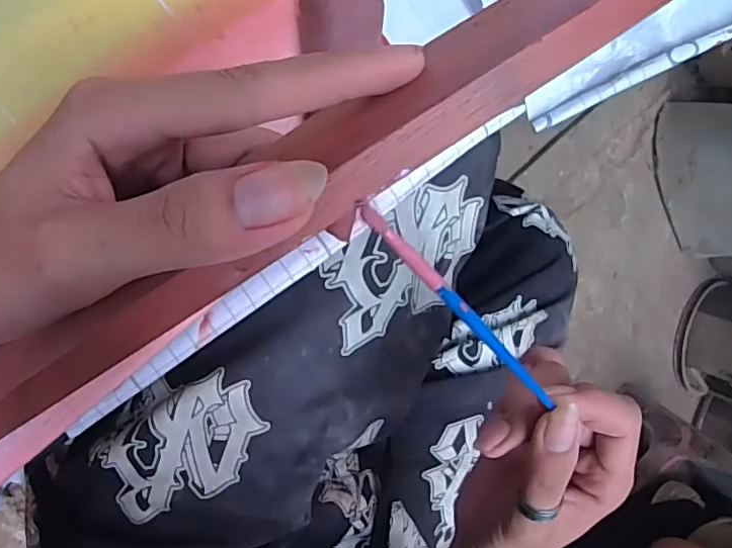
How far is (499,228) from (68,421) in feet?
1.452

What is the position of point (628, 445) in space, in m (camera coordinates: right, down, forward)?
(0.119, 0.072, 0.250)

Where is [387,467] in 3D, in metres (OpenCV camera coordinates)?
(0.020, 0.146, 0.461)

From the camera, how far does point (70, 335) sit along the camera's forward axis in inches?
6.16

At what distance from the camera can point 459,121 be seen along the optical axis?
155mm

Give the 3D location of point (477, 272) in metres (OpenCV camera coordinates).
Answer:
(0.100, -0.002, 0.553)

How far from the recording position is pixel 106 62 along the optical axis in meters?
0.214

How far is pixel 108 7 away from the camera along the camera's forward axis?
0.211m

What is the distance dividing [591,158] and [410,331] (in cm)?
103.8

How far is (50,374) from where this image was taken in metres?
0.156

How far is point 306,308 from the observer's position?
13.46 inches

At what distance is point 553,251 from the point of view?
0.575 meters

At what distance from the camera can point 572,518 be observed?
0.857 feet

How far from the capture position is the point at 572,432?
23.6 centimetres
